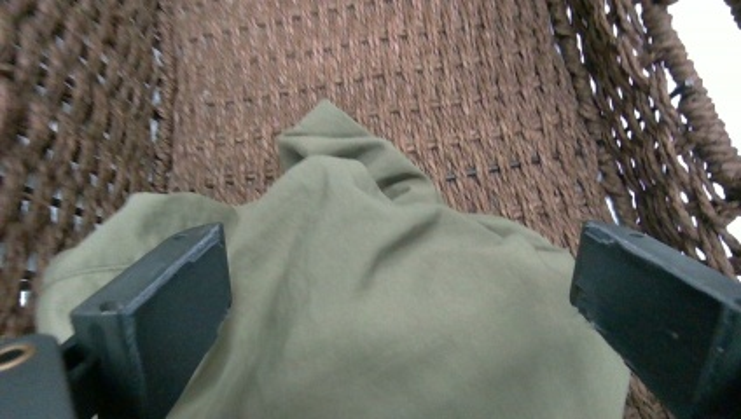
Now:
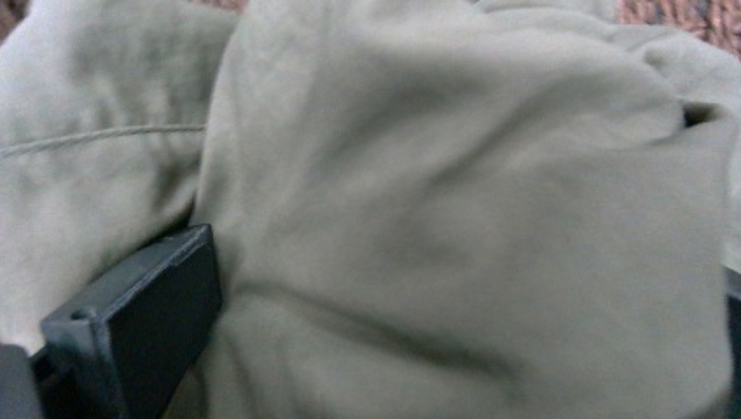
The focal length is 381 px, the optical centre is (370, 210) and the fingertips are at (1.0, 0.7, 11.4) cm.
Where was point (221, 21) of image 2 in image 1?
[223, 211]
